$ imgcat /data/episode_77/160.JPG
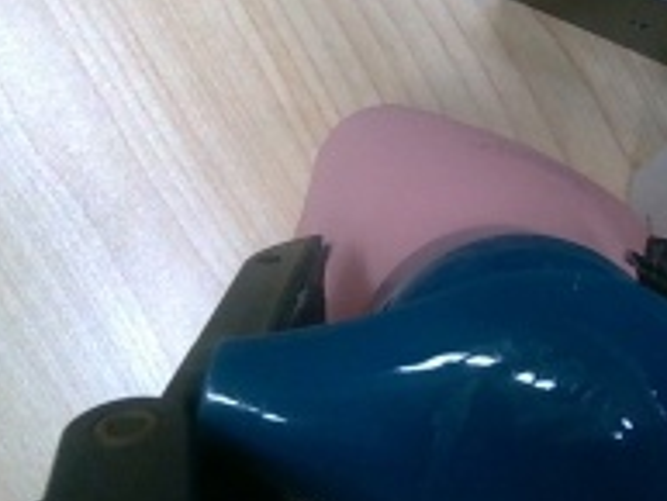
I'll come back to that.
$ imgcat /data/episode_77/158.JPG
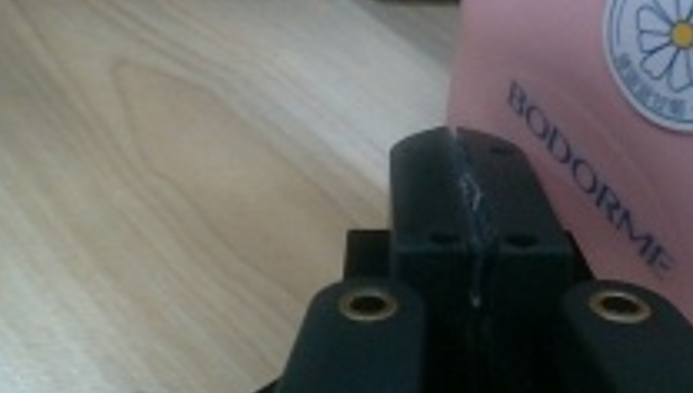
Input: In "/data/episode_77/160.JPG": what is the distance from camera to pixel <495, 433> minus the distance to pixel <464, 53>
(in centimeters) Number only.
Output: -13.8
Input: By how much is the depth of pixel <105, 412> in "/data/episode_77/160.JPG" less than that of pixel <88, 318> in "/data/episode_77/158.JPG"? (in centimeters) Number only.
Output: 6.6
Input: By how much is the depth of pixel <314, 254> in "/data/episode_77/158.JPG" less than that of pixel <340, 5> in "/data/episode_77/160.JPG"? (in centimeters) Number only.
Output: 5.9
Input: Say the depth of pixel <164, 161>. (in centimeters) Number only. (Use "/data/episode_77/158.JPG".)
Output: 15.9
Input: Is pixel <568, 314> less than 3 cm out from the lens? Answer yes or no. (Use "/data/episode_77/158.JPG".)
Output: no
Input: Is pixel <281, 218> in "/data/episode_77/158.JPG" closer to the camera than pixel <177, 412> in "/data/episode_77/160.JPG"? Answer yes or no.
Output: no
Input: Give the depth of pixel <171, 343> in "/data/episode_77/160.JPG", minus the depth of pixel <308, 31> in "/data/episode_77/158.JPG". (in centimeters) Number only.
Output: 3.4
